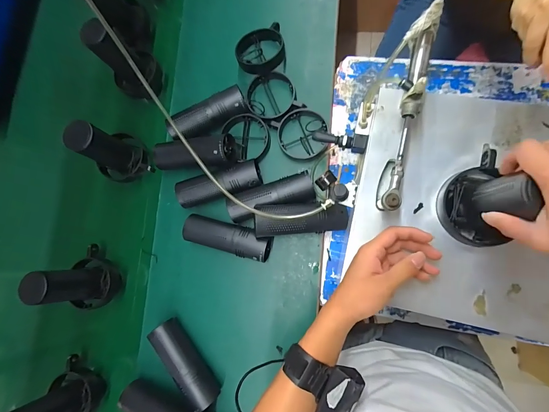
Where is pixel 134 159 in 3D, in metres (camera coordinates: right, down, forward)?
(-0.281, -0.094, 0.582)

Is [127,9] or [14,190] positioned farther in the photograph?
[14,190]

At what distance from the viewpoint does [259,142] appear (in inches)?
24.13

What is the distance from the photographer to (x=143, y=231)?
0.610 m

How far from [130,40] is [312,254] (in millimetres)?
575

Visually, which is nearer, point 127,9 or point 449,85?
point 449,85

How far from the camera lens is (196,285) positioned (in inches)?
23.25

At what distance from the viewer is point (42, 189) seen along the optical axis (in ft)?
2.916

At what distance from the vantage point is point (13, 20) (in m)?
0.845

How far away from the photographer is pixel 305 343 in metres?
0.331

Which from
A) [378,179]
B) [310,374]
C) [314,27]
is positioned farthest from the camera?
[314,27]

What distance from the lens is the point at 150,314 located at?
0.578 metres

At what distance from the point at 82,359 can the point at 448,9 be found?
1.170 metres

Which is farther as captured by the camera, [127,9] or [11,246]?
[11,246]

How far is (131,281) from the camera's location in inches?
24.00

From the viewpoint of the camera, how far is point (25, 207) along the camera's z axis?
81.9 centimetres

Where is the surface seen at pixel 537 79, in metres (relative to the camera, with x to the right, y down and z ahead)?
(0.485, -0.233, 0.518)

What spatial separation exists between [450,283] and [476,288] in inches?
1.11

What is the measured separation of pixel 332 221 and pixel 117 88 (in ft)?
1.756

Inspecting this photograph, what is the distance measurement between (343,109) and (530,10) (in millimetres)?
307

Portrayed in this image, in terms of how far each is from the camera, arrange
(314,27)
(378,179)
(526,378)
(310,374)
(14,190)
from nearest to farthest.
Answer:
1. (310,374)
2. (378,179)
3. (314,27)
4. (14,190)
5. (526,378)

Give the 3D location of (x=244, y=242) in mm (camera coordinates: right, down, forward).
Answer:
(-54, 66, 509)

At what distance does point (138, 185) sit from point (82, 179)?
0.156 m
